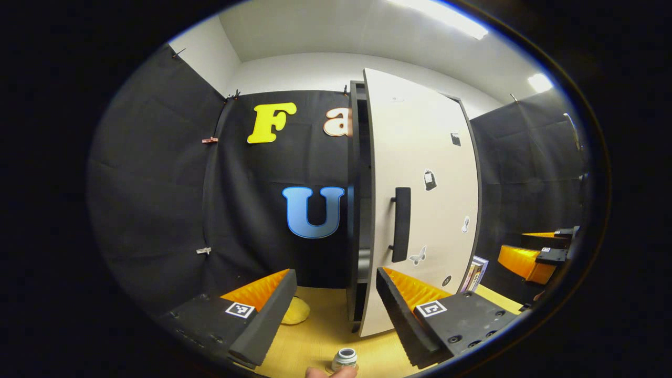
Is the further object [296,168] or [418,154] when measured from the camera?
[296,168]

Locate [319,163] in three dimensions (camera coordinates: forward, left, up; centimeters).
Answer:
(78.6, 7.4, 15.1)

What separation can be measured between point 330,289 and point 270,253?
370mm

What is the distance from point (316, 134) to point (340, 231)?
551mm

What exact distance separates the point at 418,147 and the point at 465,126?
0.249 metres

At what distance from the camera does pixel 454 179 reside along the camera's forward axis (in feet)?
1.065

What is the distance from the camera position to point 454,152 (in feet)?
1.083

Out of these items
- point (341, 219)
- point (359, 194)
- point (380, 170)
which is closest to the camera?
point (380, 170)

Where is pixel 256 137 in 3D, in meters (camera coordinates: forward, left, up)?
(0.805, 0.427, 0.336)

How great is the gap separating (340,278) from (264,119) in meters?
1.045

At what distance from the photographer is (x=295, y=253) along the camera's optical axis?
75.2 centimetres

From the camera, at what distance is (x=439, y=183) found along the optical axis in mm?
313

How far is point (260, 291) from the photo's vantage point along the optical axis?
0.095 metres

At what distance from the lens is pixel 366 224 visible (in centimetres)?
39.6

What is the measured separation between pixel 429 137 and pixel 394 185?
0.160 m

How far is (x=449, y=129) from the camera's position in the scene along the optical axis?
0.333 metres

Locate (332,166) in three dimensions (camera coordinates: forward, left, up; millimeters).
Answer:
(785, 12, 136)

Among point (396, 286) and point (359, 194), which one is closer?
point (396, 286)

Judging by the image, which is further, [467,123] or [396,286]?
[467,123]

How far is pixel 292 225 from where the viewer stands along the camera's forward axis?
0.773 metres

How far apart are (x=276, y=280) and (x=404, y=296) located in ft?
0.331

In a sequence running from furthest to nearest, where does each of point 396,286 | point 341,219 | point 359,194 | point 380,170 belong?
point 341,219 > point 359,194 > point 380,170 > point 396,286

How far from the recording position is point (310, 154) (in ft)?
2.589
